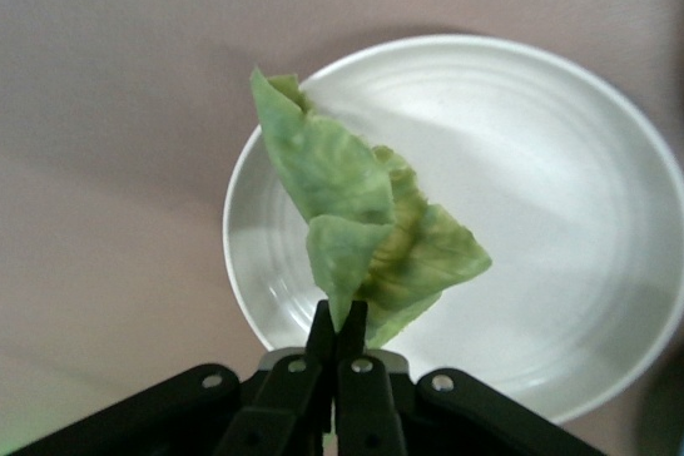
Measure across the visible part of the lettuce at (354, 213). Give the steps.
Physical size: about 10.0 cm
Opposite edges: (253, 74), (425, 310)
Size in the image = sqrt((425 - 253)^2 + (310 - 74)^2) = 292 px
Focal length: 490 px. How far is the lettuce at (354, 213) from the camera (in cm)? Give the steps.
Depth = focal length * physical size / size in the image = 490 * 10.0 / 292 = 16.8 cm
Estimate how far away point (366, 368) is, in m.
0.115
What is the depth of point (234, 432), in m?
0.088
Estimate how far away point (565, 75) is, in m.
0.173
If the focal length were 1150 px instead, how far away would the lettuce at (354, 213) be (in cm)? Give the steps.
Depth = focal length * physical size / size in the image = 1150 * 10.0 / 292 = 39.4 cm
